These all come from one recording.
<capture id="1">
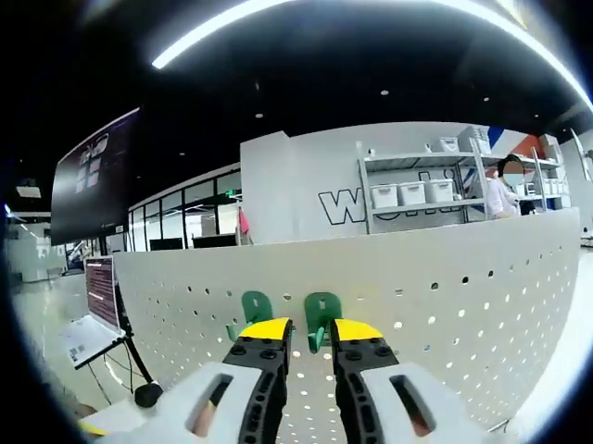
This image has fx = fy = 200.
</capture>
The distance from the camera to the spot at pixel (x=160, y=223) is 4.008 m.
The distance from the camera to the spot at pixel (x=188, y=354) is 0.166 m.
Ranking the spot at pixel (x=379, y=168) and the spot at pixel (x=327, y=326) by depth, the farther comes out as the spot at pixel (x=379, y=168).
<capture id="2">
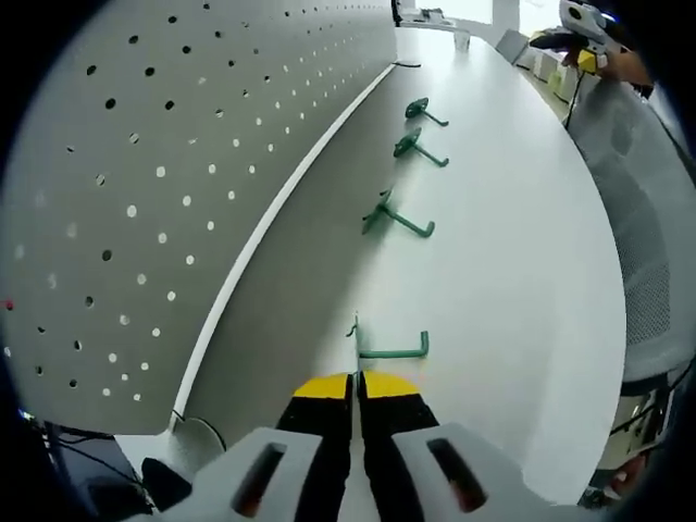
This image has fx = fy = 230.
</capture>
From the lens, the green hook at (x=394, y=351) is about 0.126 m away.
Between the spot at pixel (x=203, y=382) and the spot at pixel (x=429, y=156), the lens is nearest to the spot at pixel (x=203, y=382).
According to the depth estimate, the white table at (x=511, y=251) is 0.141 m from the camera.
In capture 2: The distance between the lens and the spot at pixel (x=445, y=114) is 0.231 m.
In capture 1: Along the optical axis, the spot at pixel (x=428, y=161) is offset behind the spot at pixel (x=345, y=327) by 1.909 m.
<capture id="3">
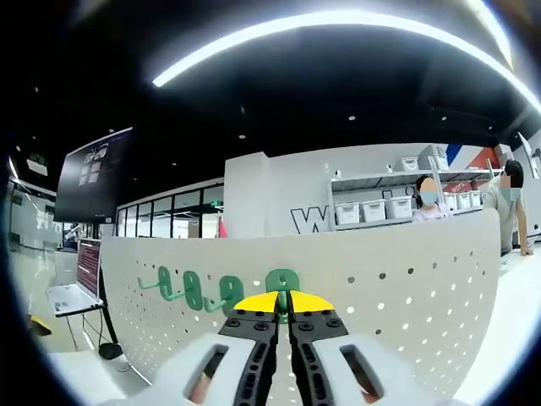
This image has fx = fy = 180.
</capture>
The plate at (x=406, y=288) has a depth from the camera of 0.108 m.
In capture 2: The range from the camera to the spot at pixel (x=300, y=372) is 0.127 m.
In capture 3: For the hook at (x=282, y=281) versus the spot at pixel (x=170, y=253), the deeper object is the spot at pixel (x=170, y=253).
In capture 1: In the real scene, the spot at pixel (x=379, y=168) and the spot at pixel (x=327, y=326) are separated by 2.413 m, point to point.
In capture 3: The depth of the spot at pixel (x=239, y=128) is 2.373 m.
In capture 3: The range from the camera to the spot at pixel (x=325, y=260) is 0.131 m.
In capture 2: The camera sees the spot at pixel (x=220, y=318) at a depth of 0.152 m.
